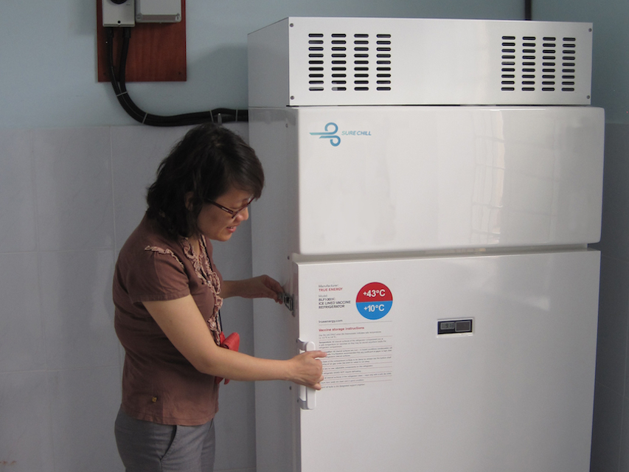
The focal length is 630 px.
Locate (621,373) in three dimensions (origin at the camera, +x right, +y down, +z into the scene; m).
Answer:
(0.73, 0.32, 1.51)

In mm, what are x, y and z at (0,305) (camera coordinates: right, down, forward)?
(-875, 194, 1753)

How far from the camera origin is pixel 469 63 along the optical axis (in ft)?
4.24

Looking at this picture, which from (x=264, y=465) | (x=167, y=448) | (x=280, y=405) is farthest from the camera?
(x=264, y=465)

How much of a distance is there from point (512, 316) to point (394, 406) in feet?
1.02

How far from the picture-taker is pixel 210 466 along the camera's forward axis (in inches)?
53.9

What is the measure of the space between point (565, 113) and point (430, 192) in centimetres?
33

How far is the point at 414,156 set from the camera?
4.05 feet

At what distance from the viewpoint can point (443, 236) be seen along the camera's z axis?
4.16 ft

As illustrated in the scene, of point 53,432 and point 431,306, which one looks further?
point 53,432

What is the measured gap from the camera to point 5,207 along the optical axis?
5.63ft

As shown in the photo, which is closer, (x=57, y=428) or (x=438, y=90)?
(x=438, y=90)

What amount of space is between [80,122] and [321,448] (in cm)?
108

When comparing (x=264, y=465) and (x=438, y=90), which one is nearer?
(x=438, y=90)

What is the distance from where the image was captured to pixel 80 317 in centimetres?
179

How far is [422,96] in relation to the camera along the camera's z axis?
1282mm

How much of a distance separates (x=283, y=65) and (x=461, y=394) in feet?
2.54

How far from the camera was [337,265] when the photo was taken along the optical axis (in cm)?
124

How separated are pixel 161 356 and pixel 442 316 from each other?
1.86 ft

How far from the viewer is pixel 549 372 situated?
4.50 ft

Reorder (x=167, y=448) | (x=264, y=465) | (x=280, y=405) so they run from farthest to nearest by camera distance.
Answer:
1. (x=264, y=465)
2. (x=280, y=405)
3. (x=167, y=448)

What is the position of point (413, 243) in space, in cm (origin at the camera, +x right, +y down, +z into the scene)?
(20, 1, 126)

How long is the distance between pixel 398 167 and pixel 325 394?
48 cm
